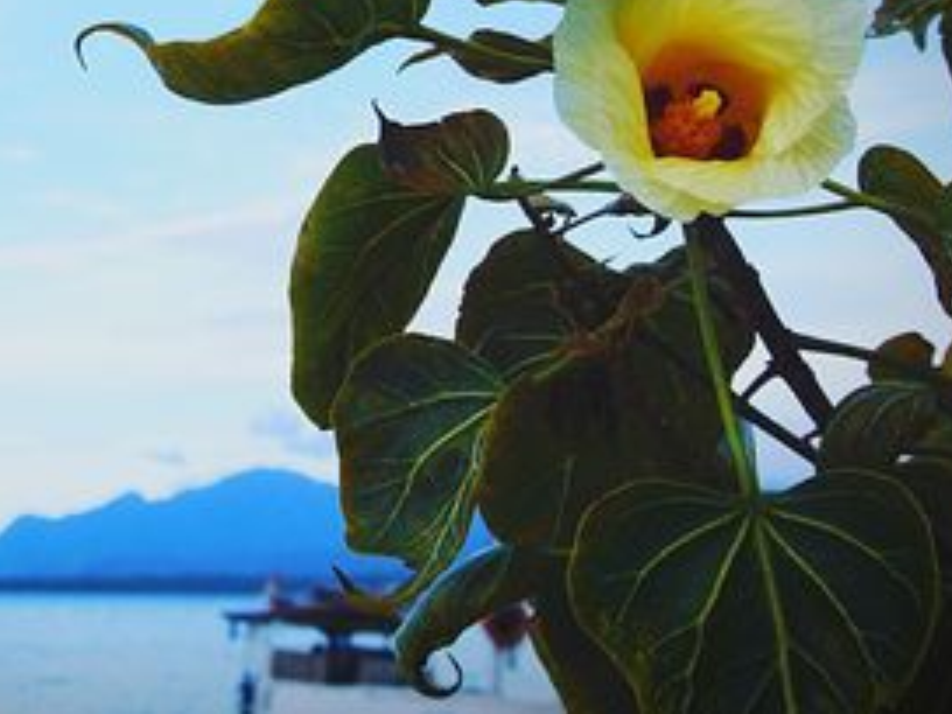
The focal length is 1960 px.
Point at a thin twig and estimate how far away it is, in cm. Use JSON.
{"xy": [764, 320], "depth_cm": 50.7}
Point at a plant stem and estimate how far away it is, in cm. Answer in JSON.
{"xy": [715, 362], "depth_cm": 44.1}
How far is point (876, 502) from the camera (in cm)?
44.6
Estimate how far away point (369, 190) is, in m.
0.507
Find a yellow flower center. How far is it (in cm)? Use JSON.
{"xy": [701, 106], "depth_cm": 46.8}
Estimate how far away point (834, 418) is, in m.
0.536
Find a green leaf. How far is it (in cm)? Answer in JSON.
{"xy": [306, 15], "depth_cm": 47.1}
